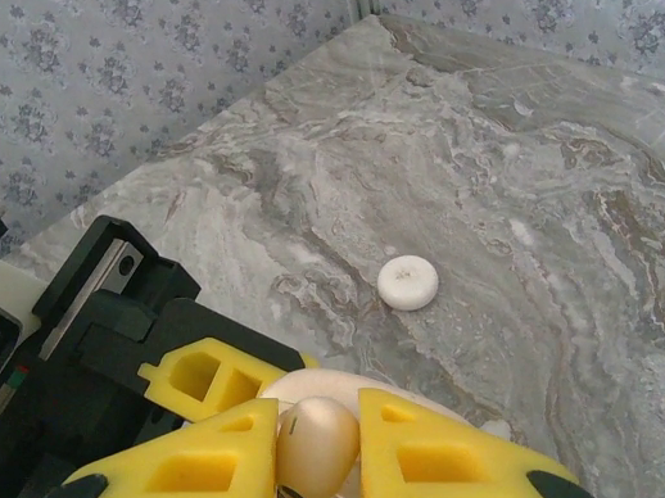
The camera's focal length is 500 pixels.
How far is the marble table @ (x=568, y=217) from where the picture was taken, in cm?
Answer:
44.1 centimeters.
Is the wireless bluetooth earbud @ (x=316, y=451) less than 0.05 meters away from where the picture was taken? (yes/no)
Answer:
No.
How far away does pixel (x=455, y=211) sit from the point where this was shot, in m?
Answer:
0.473 meters.
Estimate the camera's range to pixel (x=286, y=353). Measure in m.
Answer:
0.126 meters.
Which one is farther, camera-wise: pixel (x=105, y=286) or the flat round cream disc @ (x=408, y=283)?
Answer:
The flat round cream disc @ (x=408, y=283).
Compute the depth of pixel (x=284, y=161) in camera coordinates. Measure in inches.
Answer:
22.8 inches.
